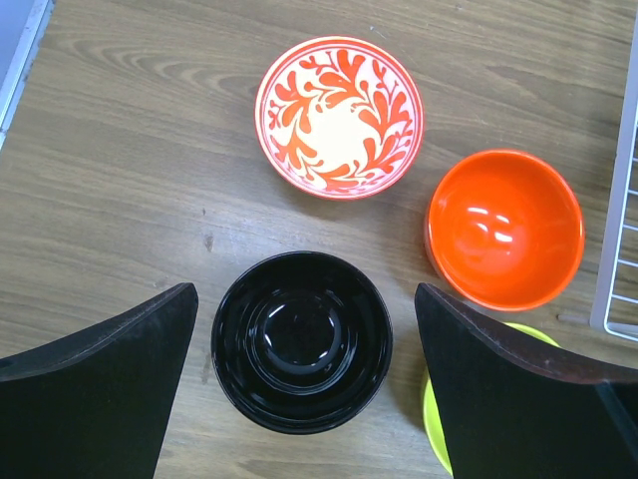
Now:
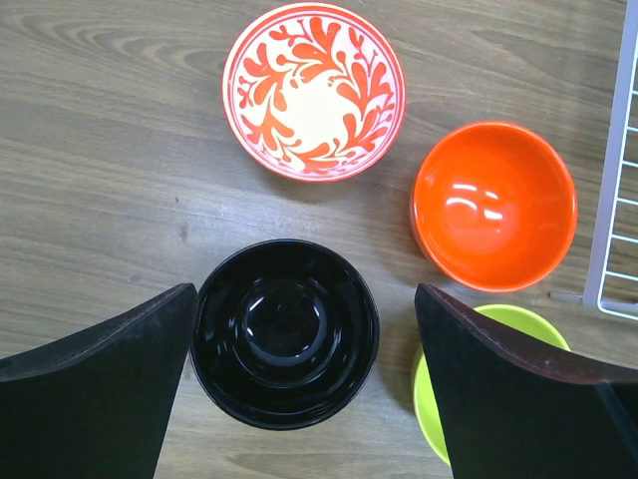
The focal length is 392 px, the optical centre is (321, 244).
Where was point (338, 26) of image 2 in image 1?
[363, 58]
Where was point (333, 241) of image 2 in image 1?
[349, 257]
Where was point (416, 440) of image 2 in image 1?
[423, 456]
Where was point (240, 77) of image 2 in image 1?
[271, 101]
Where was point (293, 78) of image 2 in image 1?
[319, 103]
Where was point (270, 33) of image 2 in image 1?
[300, 62]
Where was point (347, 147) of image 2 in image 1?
[366, 168]
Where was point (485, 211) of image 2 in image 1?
[496, 233]
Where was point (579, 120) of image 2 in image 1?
[587, 151]
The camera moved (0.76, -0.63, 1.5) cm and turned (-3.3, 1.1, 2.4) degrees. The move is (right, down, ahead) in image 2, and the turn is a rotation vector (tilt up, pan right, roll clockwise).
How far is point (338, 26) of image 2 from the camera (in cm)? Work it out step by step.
In image 1: (363, 58)
Lens distortion: small
With the camera's turn undone = (363, 58) rotated by (3.3, -1.1, -2.4) degrees = (348, 28)
Shift in x = 348 - 338 = 10 px
Pixels from centre = 348 - 321 = 27 px
Depth = (focal length * move right - pixels from centre * move ahead) / shift = (392 * 0.76 - 27 * 1.5) / 10 = (297.92 - 40.5) / 10 = 257.42 / 10 = 25.7 cm
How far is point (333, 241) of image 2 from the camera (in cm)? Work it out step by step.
In image 1: (349, 257)
Lens distortion: small
With the camera's turn undone = (349, 257) rotated by (3.3, -1.1, -2.4) degrees = (341, 233)
Shift in x = 341 - 333 = 8 px, too small to triangulate
Depth ~ 29.6 cm
